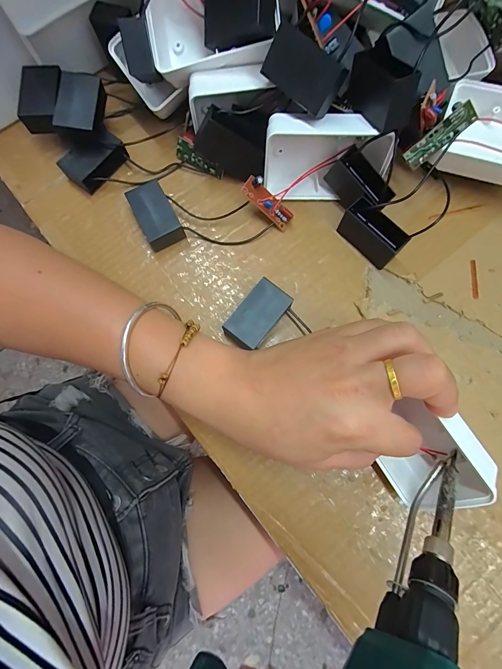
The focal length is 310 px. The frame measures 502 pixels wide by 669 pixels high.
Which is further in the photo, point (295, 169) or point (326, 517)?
point (295, 169)

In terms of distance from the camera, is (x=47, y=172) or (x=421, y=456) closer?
(x=421, y=456)

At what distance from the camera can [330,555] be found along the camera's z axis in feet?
0.665

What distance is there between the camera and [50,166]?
26.6 centimetres

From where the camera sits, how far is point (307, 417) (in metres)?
0.156

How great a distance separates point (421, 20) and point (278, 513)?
1.052 feet

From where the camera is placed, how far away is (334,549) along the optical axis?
203 millimetres

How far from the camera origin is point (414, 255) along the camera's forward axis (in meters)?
0.244

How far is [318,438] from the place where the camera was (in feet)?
0.508

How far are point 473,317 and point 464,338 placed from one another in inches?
0.71

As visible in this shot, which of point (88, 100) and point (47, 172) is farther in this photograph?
point (47, 172)

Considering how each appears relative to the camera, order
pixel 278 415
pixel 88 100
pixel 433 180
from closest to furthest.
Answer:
pixel 278 415
pixel 88 100
pixel 433 180

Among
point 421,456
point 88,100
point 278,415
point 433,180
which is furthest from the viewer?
point 433,180

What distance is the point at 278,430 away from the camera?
0.161 metres

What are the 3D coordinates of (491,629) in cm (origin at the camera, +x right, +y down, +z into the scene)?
(14.9, 18.3, 19.3)

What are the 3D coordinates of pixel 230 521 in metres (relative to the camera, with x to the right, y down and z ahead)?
(-0.025, 0.226, 0.377)

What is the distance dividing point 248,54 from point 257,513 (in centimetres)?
31.0

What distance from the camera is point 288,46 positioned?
0.192 metres

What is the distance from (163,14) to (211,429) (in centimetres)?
29.9

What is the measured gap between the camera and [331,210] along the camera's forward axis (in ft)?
0.843

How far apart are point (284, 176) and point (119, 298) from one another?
0.539 ft

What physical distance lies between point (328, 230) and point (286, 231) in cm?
3.5

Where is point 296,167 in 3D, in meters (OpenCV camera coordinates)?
(0.036, -0.133, 0.248)
